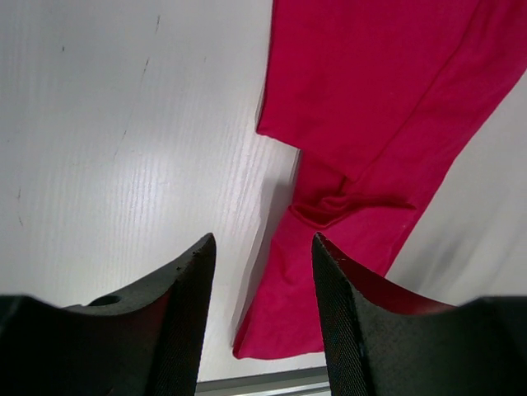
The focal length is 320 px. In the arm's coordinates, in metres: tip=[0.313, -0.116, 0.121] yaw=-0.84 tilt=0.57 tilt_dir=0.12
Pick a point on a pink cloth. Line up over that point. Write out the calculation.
Pink cloth: at (381, 88)
Going straight down, the gripper lands at: (213, 164)
Error right in the image: about 0.140 m
Error up in the image: about 0.050 m
Image right, in the arm's axes = (cos(yaw), sin(yaw)) = (cos(-0.84), sin(-0.84)) = (0.667, -0.745)
Image up, in the arm's axes = (-sin(yaw), cos(yaw)) = (0.745, 0.667)
Move = error right * image right + error up * image up = 0.140 * (0.667, -0.745) + 0.050 * (0.745, 0.667) = (0.131, -0.071) m
Target = tip + move = (0.313, -0.116) + (0.131, -0.071) = (0.444, -0.187) m
Distance to move = sqrt(0.131^2 + (-0.071)^2) = 0.149 m
Lined up to begin with (within 0.02 m)? 0.149 >= 0.02, so no
